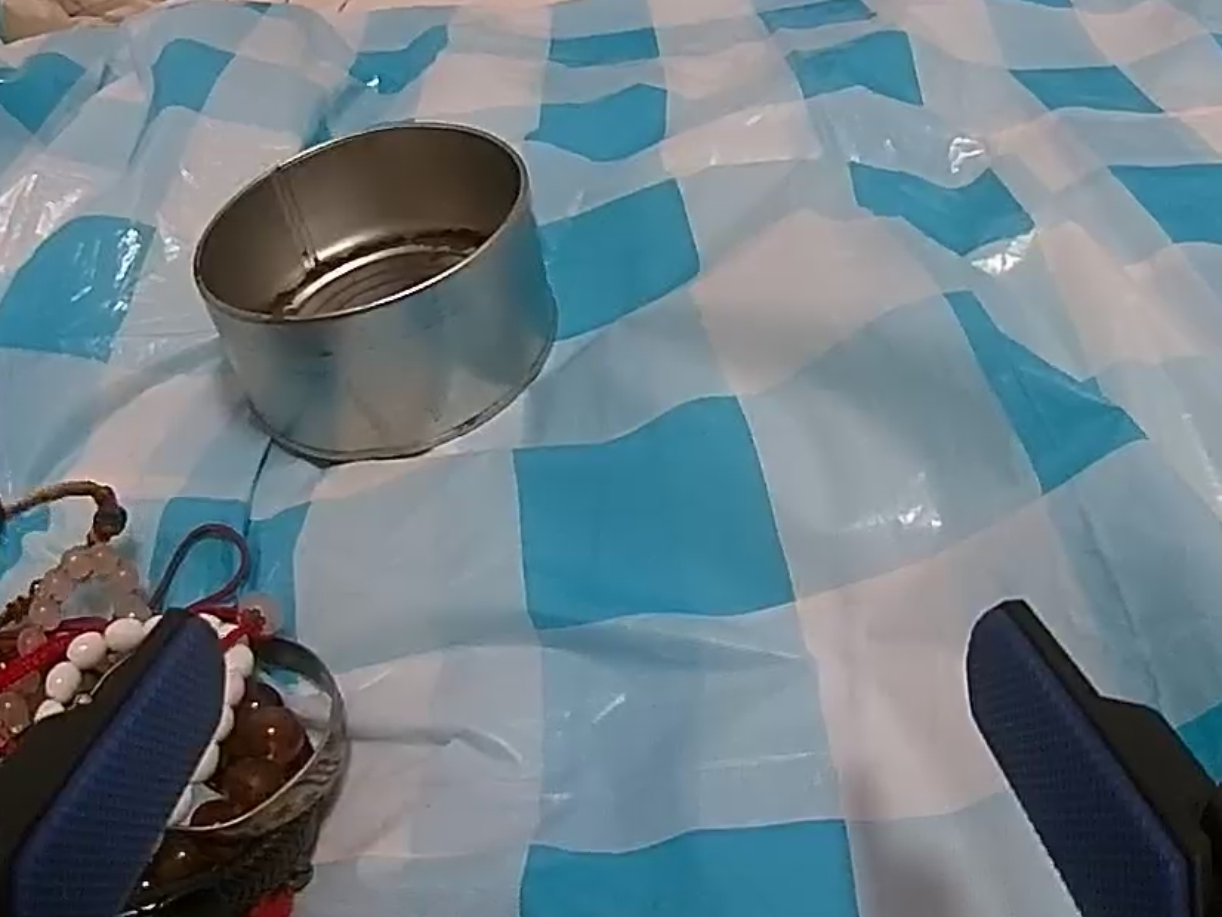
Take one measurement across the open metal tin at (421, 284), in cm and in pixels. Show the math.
Actual span ≈ 8.9 cm
Opposite edges: (218, 337), (542, 254)
Span in the image = √((542 - 218)² + (337 - 254)²) = 334 px
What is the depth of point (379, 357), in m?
0.221
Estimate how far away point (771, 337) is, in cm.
21.9
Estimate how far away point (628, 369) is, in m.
0.238
